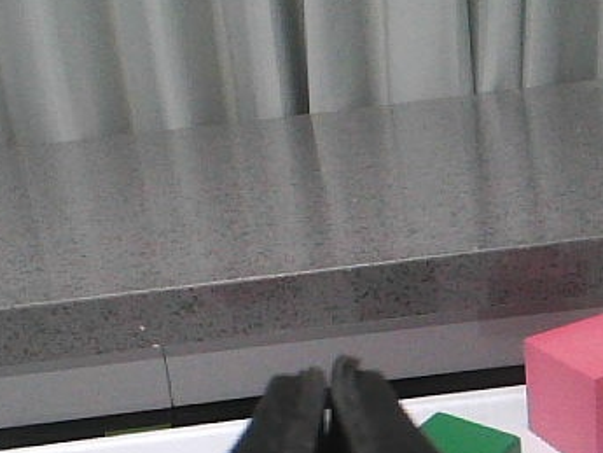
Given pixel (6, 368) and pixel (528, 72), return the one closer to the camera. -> Pixel (6, 368)
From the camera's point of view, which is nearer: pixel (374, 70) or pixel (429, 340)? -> Pixel (429, 340)
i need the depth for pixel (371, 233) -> 59.8 cm
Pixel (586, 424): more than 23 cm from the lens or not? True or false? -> True
